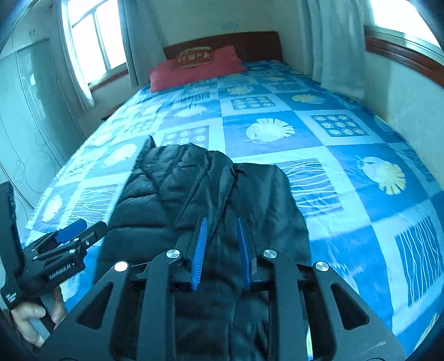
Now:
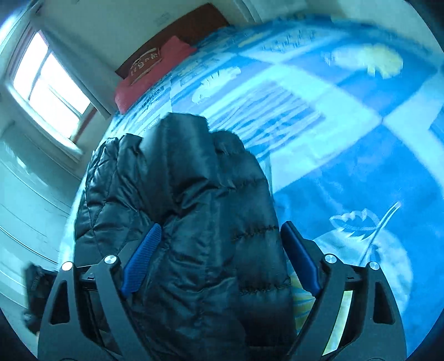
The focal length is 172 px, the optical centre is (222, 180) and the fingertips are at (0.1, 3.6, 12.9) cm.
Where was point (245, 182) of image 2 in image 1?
[297, 229]
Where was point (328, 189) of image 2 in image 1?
[331, 249]
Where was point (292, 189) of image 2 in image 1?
[314, 243]
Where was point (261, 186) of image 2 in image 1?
[305, 235]
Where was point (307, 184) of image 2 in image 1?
[323, 243]
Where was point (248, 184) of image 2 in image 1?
[298, 231]
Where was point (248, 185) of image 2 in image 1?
[298, 231]
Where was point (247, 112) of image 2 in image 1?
[298, 178]
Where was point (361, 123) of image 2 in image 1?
[359, 221]
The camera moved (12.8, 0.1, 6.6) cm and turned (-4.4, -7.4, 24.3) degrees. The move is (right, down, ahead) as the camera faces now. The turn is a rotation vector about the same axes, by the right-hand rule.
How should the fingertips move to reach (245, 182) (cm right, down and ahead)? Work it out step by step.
Same point in image 1: (297, 229)
Lens distortion: too large to triangulate
Depth ≈ 12.3 cm
Right of the camera = (x - centre x) · depth / focal length = (245 - 222) · 12.3 / 172 = 1.6 cm
Down from the camera = (y - centre y) · depth / focal length = (182 - 180) · 12.3 / 172 = 0.1 cm
Offset = (right, down, depth) - fingertips = (1.6, 0.1, 12.3) - (0.1, 3.6, 12.9) = (1.5, -3.5, -0.6) cm
Between the fingers? no
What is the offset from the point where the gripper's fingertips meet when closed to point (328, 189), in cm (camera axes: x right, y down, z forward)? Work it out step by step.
Same point in image 1: (331, 249)
Lens distortion: too large to triangulate
Depth ≈ 11.4 cm
Right of the camera ≈ 8.1 cm
Down from the camera ≈ 0.7 cm
Offset = (right, down, depth) - fingertips = (8.1, 0.7, 11.4) - (0.1, 3.6, 12.9) = (8.0, -2.9, -1.5) cm
Between the fingers? no
